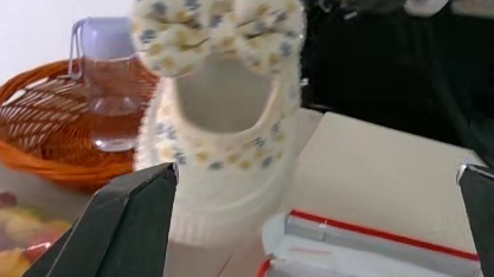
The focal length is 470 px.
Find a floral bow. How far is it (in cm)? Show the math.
Location: (184, 25)
Edge pixels: (133, 24), (302, 24)
Size in pixels = 302 - 133 = 169 px
True size ≈ 7.0 cm
Distance from the camera = focal length × true size / size in pixels = 470 × 7.0 / 169 = 19.5 cm
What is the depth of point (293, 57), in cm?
20.6
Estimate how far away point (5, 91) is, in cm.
52.2
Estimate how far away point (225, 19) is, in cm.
19.4
